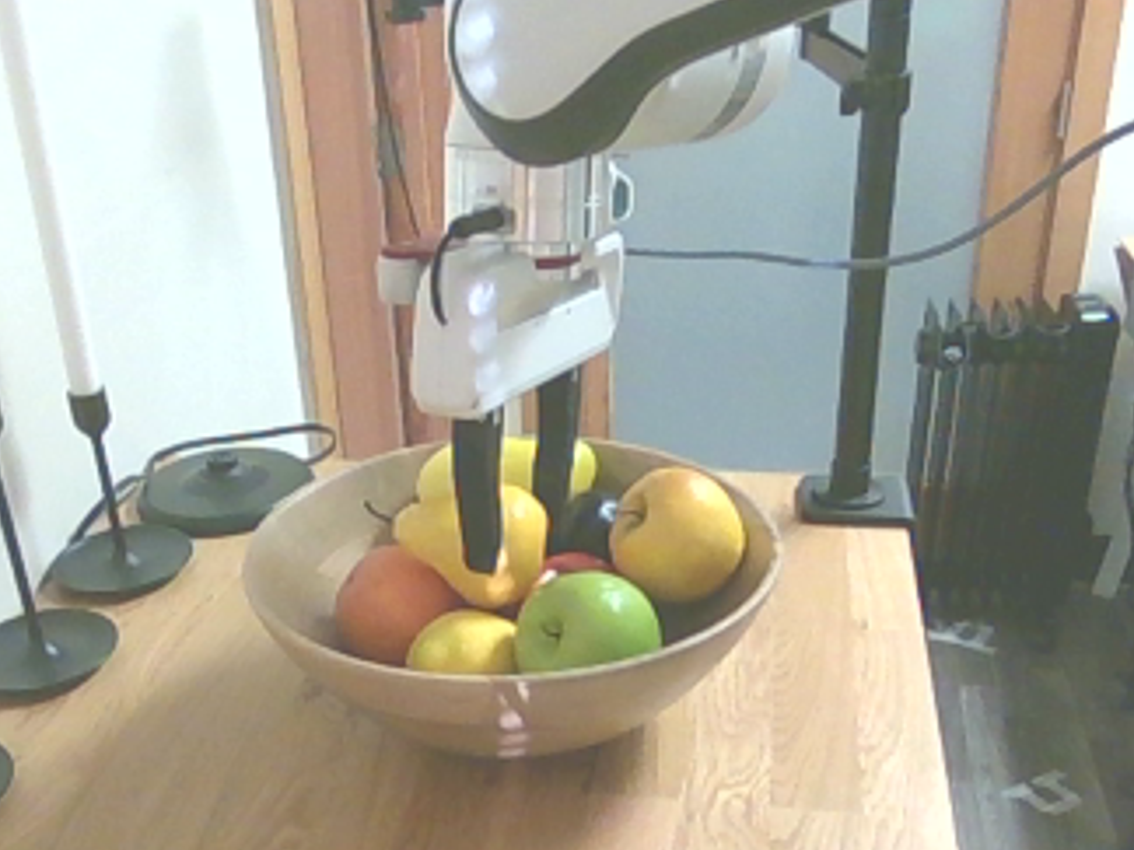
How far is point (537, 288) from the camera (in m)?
0.728
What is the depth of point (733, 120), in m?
0.642
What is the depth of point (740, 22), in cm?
51.5
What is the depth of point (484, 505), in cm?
74.5
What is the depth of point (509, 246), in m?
0.704
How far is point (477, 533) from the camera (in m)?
0.757
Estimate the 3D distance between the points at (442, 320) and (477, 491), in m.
0.108
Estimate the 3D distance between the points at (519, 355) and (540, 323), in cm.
2.9
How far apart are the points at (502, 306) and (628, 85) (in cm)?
16.4
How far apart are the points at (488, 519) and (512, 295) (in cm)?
12.1
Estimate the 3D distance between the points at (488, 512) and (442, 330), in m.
0.116
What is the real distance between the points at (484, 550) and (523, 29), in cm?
29.2
